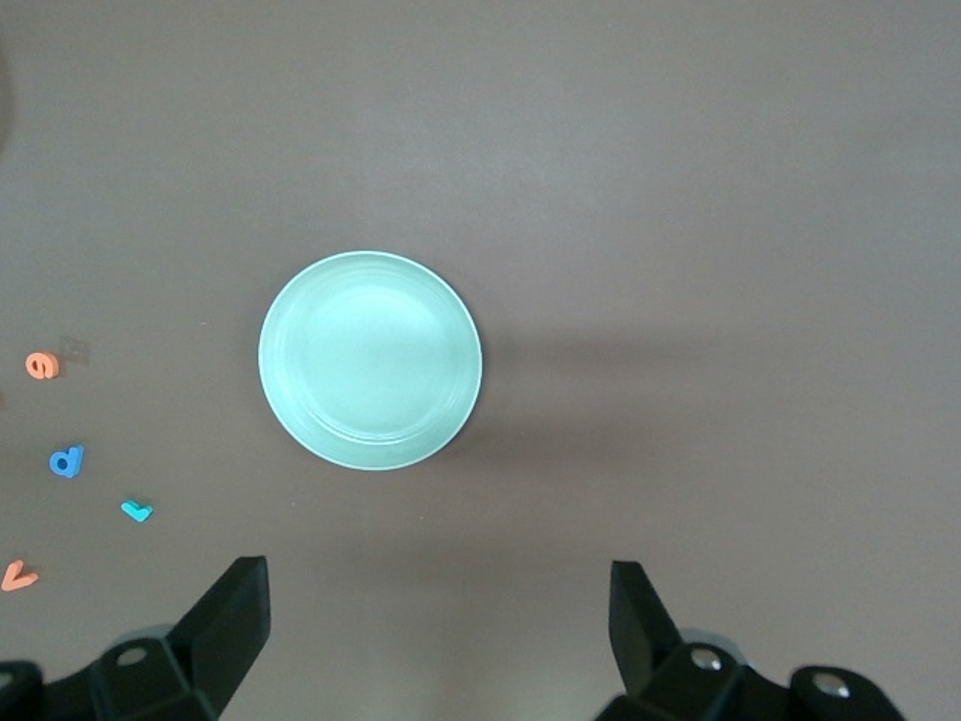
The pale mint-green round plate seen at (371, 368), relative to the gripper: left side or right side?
left

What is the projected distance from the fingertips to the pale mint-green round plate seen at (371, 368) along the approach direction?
375 millimeters

